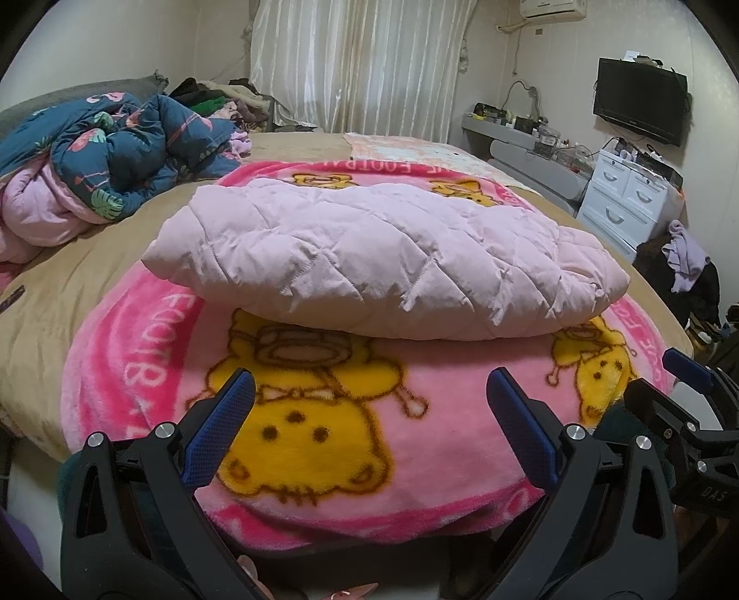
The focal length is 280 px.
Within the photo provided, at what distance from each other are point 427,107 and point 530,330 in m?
3.01

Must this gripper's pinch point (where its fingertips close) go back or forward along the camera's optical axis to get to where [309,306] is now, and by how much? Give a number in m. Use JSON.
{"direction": "forward", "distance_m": 0.102}

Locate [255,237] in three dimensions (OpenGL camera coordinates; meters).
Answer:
(-0.099, 0.049, -0.231)

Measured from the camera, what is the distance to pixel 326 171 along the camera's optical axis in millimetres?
785

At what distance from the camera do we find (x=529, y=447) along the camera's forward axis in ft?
0.24

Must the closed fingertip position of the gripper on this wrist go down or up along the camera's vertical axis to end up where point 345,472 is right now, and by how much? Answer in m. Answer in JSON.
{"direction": "down", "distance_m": 0.110}

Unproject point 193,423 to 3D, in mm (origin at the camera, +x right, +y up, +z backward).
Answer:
(-56, -41, -71)

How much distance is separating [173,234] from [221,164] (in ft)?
2.54

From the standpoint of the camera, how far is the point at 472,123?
2.49 m

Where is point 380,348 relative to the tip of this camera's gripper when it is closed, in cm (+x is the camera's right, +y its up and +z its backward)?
(1.2, -2.0, -15.4)

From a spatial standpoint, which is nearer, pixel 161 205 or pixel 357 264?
pixel 357 264

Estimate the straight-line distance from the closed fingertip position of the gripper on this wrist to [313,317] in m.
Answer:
0.12

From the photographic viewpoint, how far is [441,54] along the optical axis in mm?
2077

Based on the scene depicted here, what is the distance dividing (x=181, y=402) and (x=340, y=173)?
0.74 metres

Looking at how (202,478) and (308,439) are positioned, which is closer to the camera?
(202,478)

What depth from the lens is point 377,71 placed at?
7.147 ft

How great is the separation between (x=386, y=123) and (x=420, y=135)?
1.298ft

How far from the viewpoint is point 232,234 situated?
8.84 inches

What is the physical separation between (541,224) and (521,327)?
0.21m

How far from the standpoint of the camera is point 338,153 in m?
1.09

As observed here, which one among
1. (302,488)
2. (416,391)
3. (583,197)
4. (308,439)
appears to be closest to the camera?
(302,488)

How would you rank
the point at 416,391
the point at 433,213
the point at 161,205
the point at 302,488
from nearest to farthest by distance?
the point at 302,488, the point at 416,391, the point at 433,213, the point at 161,205

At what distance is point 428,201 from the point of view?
344 mm

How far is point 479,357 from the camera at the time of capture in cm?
28.6

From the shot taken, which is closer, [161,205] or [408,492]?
[408,492]

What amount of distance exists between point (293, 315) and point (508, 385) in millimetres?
186

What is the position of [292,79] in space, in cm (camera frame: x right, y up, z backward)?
(-75.3, 211.0, -213.4)
